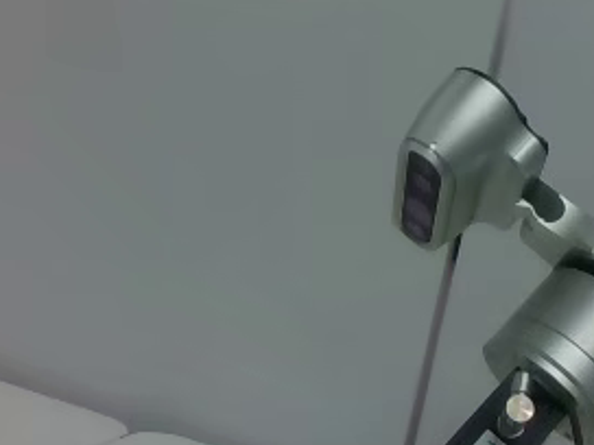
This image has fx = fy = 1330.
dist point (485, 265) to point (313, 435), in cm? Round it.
16 centimetres
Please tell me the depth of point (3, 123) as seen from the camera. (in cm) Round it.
91 centimetres
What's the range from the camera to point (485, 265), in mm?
795 millimetres
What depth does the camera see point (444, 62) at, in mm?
802 millimetres
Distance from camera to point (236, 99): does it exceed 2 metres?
no
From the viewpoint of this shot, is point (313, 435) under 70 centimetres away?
no
